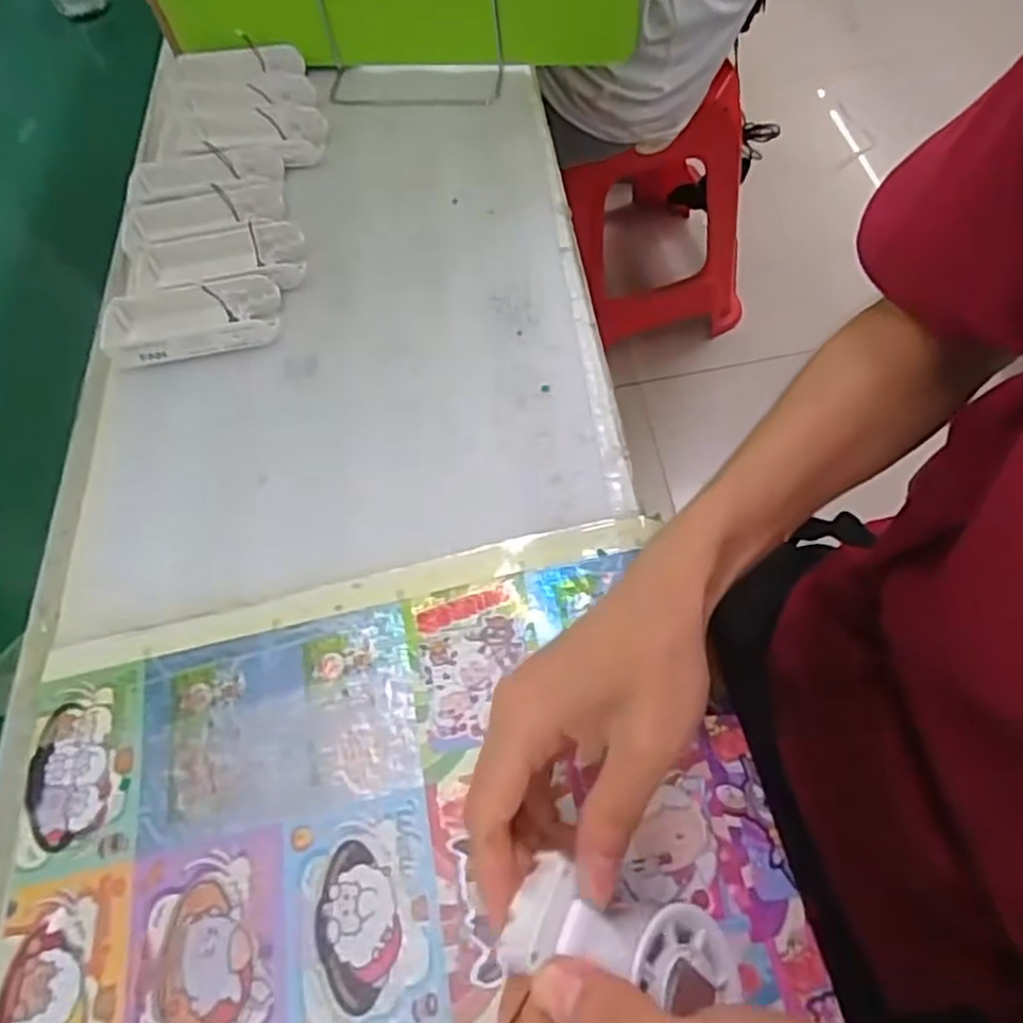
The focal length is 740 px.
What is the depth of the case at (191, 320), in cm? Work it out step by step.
Edge pixels: (99, 337), (282, 307)
Actual size: about 12.4 cm
Size in pixels = sqrt((282 - 99)^2 + (337 - 307)^2) = 185 px
Distance from the camera = focal length * actual size / size in pixels = 740 * 12.4 / 185 = 49.6 cm
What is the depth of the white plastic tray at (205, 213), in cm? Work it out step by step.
Edge pixels: (124, 229), (284, 197)
Actual size: about 12.0 cm
Size in pixels = sqrt((284 - 124)^2 + (229 - 197)^2) = 163 px
Distance from the camera = focal length * actual size / size in pixels = 740 * 12.0 / 163 = 54.5 cm
